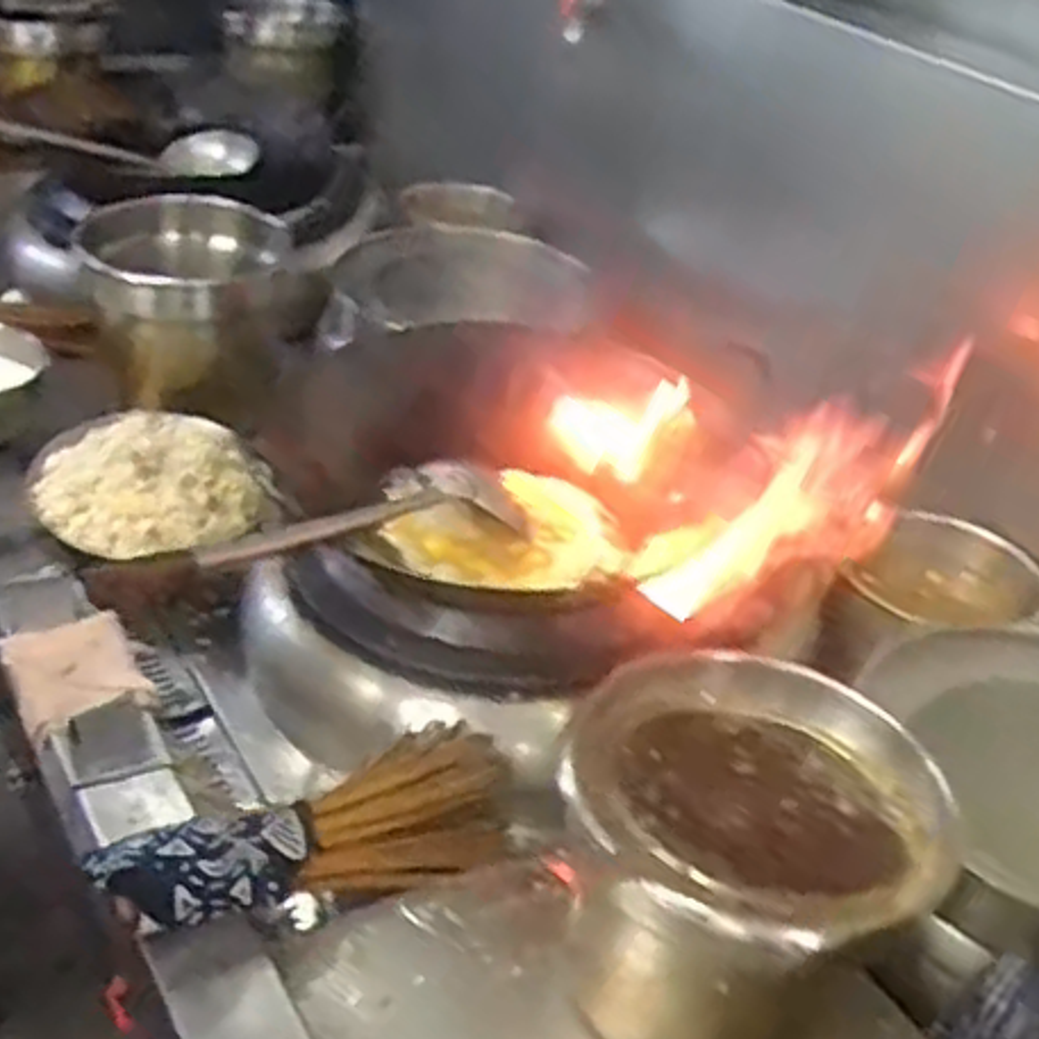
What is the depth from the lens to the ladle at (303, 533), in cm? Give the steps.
Edge pixels: (84, 572), (507, 492)
Real span parallel to the image plane ~ 34.8 cm
Span in pixels = sqrt((507 - 84)**2 + (572 - 492)**2) = 430 px
Focal length ~ 1270 px
Distance from the camera = focal length * real span / span in pixels = 1270 * 34.8 / 430 = 102.8 cm
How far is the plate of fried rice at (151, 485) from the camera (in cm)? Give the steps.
Edge pixels: (28, 503), (260, 464)
Real span parallel to the image plane ~ 22.7 cm
Span in pixels = sqrt((260 - 28)**2 + (503 - 464)**2) = 235 px
Distance from the camera = focal length * real span / span in pixels = 1270 * 22.7 / 235 = 122.7 cm
